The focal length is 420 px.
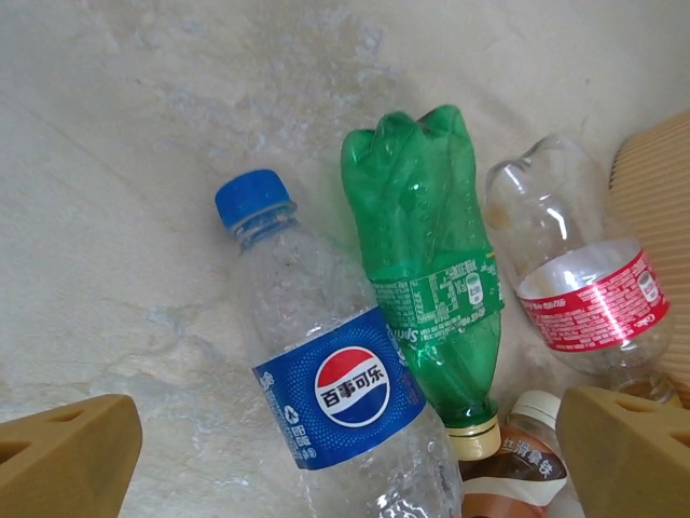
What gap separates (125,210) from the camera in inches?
7.19

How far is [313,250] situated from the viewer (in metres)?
0.16

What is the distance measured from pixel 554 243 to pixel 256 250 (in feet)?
0.46

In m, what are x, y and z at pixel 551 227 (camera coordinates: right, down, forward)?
(0.101, -0.014, 0.200)

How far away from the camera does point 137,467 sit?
0.560ft

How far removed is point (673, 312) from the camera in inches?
8.63

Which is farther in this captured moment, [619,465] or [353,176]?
[353,176]

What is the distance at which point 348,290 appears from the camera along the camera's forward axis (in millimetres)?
158

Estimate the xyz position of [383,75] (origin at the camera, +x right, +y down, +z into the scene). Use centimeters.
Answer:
(2.4, -10.1, 23.4)

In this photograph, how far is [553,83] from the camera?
27.5cm

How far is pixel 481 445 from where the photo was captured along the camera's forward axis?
19.0cm

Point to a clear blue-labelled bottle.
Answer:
(335, 400)

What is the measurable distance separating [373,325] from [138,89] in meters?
0.15

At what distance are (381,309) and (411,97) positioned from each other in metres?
0.13

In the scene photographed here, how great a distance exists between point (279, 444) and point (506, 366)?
13.0 cm

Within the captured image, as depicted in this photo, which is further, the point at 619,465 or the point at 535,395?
the point at 535,395

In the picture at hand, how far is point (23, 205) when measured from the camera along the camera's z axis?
0.560ft

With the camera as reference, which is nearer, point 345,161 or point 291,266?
point 291,266

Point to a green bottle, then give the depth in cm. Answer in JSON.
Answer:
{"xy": [426, 271], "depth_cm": 17.5}
